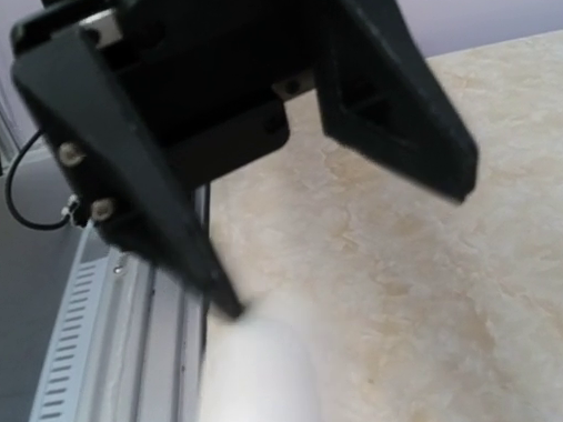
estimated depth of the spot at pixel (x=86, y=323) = 17.3in
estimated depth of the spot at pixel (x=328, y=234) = 18.4in
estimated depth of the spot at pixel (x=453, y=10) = 28.6in
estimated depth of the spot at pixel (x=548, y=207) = 17.0in
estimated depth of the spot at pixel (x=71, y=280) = 19.4in
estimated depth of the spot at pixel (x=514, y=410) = 11.9in
